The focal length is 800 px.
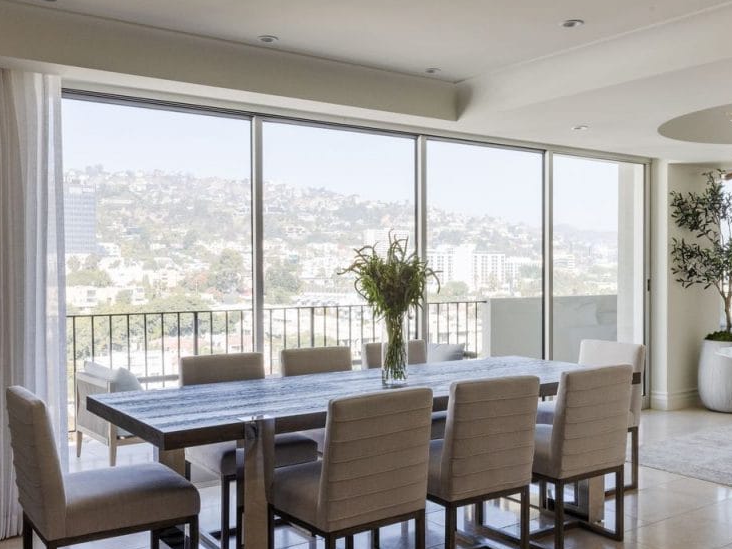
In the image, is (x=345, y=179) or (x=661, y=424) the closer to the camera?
(x=345, y=179)

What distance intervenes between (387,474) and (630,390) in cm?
151

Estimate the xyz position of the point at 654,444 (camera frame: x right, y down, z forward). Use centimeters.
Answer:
(224, 132, 624)

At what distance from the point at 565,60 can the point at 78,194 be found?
3052mm

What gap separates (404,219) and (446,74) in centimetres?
128

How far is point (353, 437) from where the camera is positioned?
3.04 meters

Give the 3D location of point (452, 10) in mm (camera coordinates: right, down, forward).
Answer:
(436, -1329, 4037)

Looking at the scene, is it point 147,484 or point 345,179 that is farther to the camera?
point 345,179

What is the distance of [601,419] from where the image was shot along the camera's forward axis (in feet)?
12.8

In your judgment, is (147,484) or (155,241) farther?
(155,241)

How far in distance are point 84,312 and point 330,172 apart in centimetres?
199

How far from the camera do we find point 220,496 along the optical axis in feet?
16.7

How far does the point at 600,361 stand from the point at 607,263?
2825 millimetres

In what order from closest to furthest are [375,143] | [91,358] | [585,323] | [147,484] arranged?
[147,484]
[91,358]
[375,143]
[585,323]

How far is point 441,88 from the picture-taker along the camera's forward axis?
18.6 feet

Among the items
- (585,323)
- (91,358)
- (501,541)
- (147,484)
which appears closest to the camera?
(147,484)

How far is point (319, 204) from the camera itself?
19.2 feet

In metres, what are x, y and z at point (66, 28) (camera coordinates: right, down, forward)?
(-1.53, -1.26, 4.13)

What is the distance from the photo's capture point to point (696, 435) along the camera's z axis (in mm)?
6534

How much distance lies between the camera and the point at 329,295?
5.94 m

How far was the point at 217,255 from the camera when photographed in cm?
540

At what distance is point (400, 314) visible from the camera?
13.4 ft

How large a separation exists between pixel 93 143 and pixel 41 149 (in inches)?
22.0
